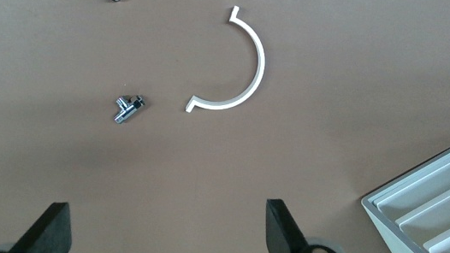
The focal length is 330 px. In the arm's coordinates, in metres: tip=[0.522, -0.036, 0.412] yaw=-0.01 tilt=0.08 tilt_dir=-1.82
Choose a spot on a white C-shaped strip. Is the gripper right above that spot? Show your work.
White C-shaped strip: at (197, 101)
Spot straight below the gripper: (189, 79)
Error right in the image ≈ 0.012 m
Error up in the image ≈ -0.036 m
Image right, in the arm's axes = (cos(yaw), sin(yaw)) = (cos(-0.01), sin(-0.01)) = (1.000, -0.010)
Image up, in the arm's axes = (-sin(yaw), cos(yaw)) = (0.010, 1.000)
Move = error right × image right + error up × image up = 0.012 × (1.000, -0.010) + (-0.036) × (0.010, 1.000) = (0.012, -0.036) m
New position = tip + move = (0.522, -0.036) + (0.012, -0.036) = (0.534, -0.072) m
Length of the move = √(0.012² + (-0.036)²) = 0.038 m
Lined up (within 0.02 m)? 0.038 ≥ 0.02, so no
